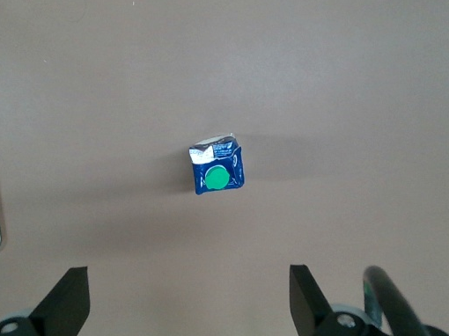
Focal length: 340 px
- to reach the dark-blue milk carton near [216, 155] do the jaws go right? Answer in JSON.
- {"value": true}
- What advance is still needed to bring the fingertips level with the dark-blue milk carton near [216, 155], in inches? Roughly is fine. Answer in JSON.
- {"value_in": 12}
